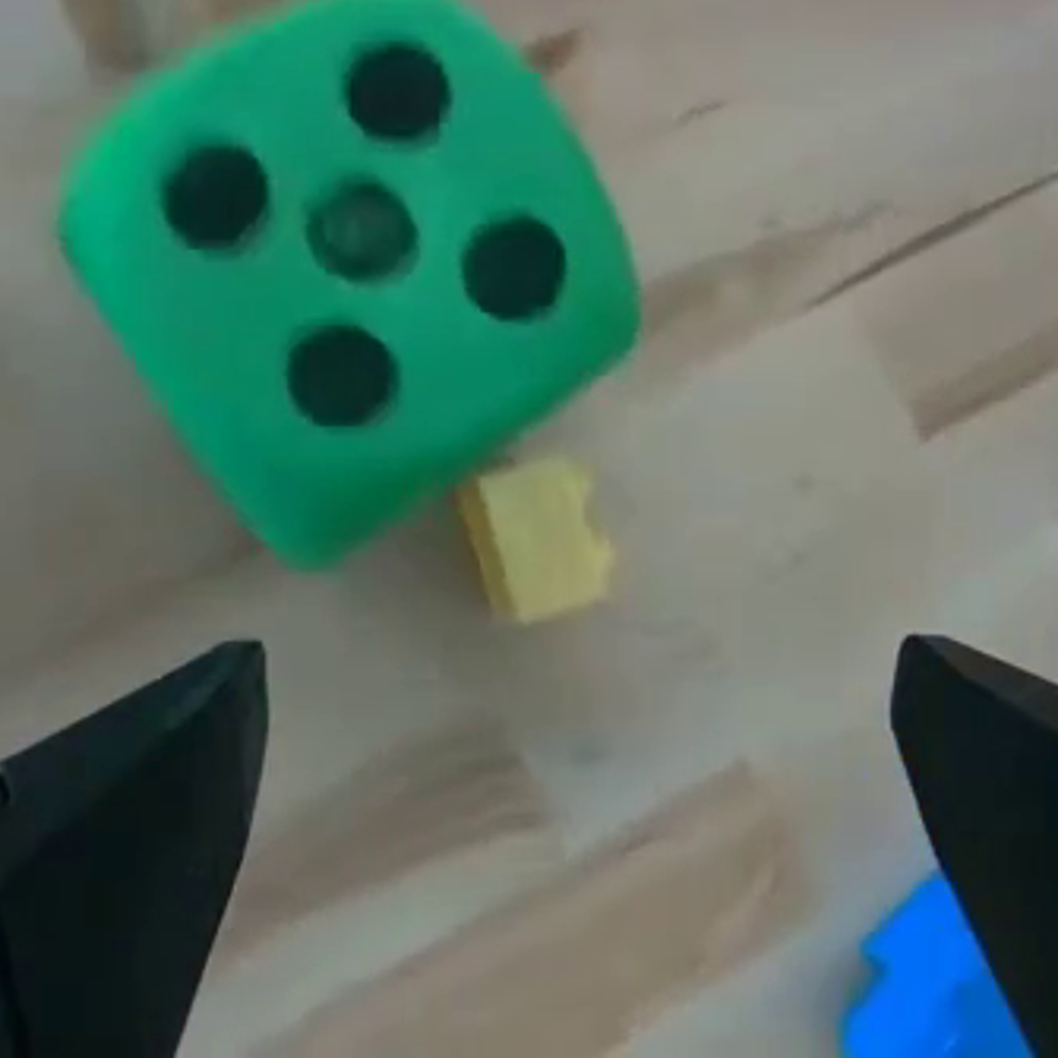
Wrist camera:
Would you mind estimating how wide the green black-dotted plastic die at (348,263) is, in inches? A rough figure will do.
Measured across, the green black-dotted plastic die at (348,263) comes to 3 inches.
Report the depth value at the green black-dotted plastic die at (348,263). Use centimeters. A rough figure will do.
The green black-dotted plastic die at (348,263) sits 16 centimeters from the camera.
